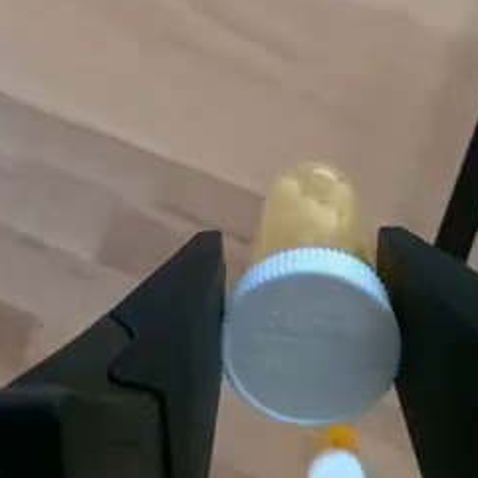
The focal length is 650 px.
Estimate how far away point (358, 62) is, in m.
0.238
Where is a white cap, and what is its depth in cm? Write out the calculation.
Position in the image: (310, 340)
Edges: (311, 248), (311, 425)
Size in the image = 425 - 248 = 177 px
True size: about 2.5 cm
Distance from the camera = focal length * true size / size in the image = 650 * 2.5 / 177 = 9.2 cm
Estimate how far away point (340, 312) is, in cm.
8.8
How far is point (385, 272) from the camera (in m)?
0.097
